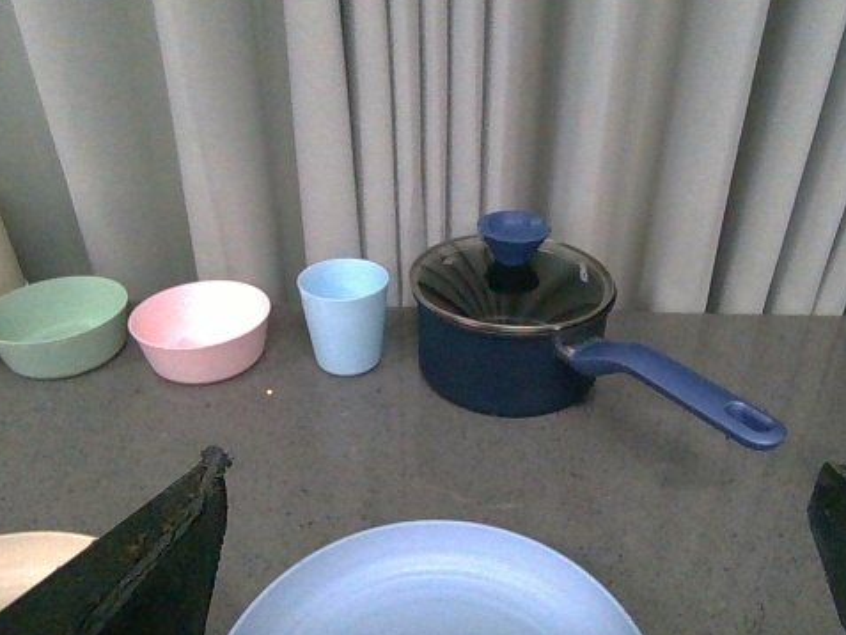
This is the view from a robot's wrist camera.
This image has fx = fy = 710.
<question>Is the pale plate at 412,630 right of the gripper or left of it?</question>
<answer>left</answer>
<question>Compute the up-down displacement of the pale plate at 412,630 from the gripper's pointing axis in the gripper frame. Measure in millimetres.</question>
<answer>down 277 millimeters</answer>
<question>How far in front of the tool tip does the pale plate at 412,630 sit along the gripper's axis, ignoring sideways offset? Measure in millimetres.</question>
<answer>180 millimeters</answer>
